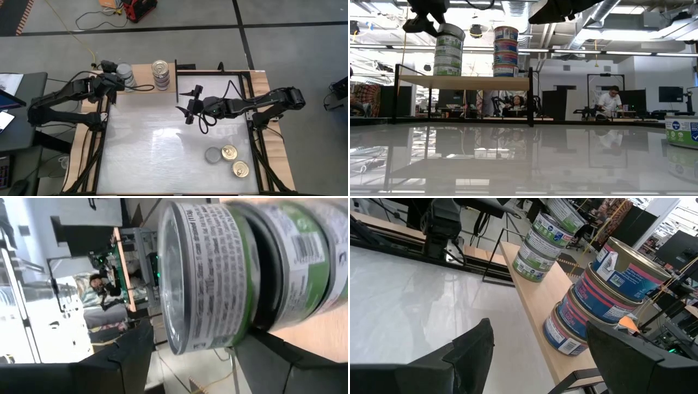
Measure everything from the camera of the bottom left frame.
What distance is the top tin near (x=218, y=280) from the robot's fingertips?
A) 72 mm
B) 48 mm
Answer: B)
